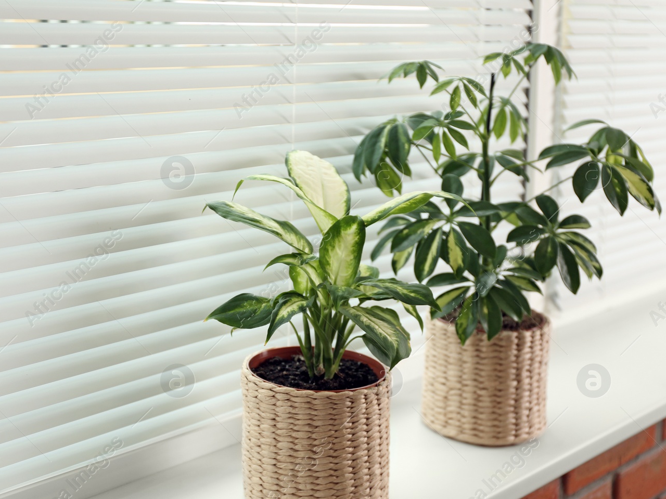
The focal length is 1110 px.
I'd like the distance from the camera to the potted plant at x=479, y=263.
Answer: The estimated depth of the potted plant at x=479, y=263 from the camera is 128 cm.
What is the distance between the camera and the plant stem at x=487, y=163?
Answer: Measured from the camera, the plant stem at x=487, y=163 is 129 cm away.
How far away does the woven wicker planter at x=315, y=448 sit from the point where this was shot?
Answer: From the lens, the woven wicker planter at x=315, y=448 is about 110 cm away.
Give me the range from the camera to the spot at pixel x=371, y=89.
Answer: The spot at pixel x=371, y=89 has a depth from the camera of 133 cm.
How far is the plant stem at x=487, y=163 located from the potted plant at x=479, y=263?
Answer: Measured point to point, the plant stem at x=487, y=163 and the potted plant at x=479, y=263 are 12 cm apart.
